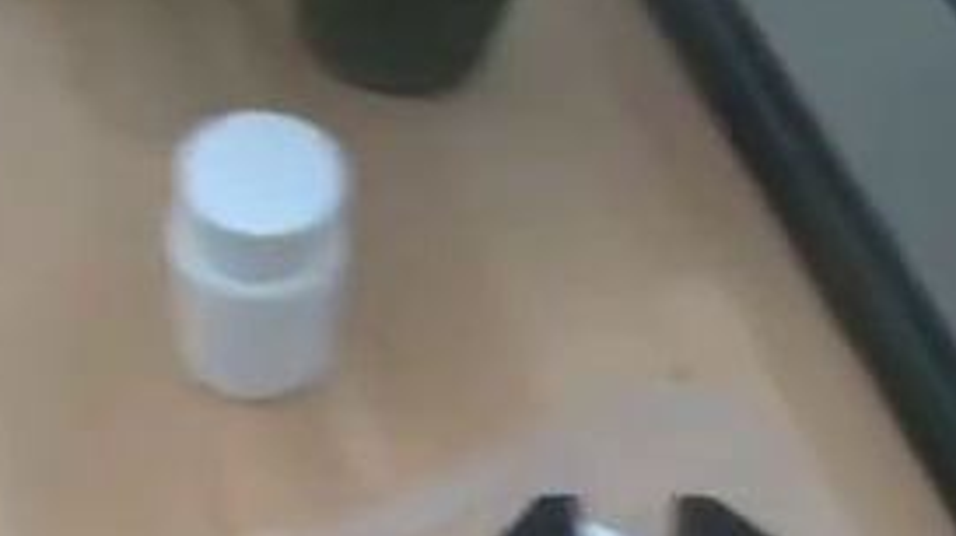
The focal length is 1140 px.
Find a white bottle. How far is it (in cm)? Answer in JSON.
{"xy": [253, 225], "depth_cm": 24.5}
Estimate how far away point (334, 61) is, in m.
0.356
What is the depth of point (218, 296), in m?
0.262
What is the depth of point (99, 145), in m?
0.330
